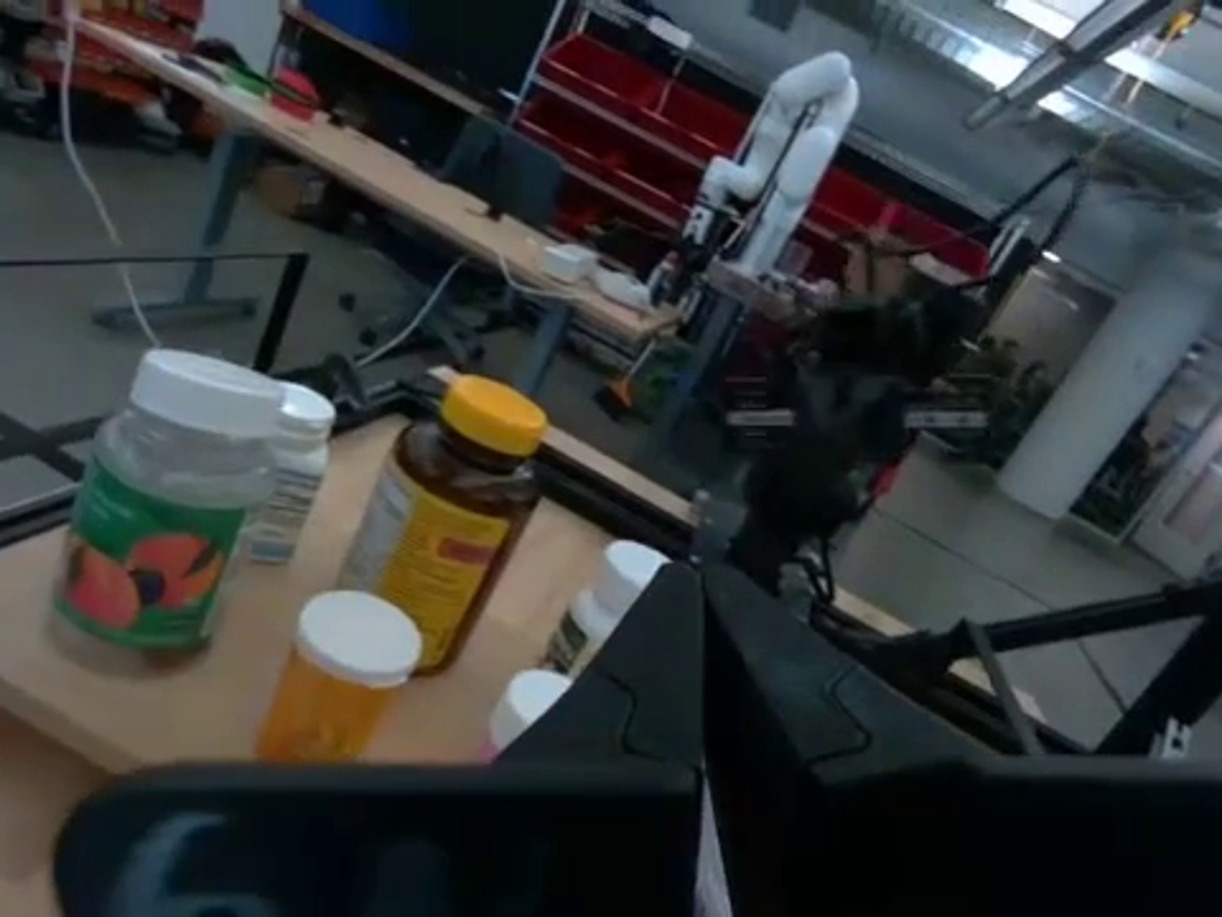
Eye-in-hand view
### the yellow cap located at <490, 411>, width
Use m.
Maybe 0.05 m.

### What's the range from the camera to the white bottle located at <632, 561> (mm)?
About 394 mm.

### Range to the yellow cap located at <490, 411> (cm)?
About 36 cm.

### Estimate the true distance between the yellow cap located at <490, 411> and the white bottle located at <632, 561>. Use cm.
About 10 cm apart.

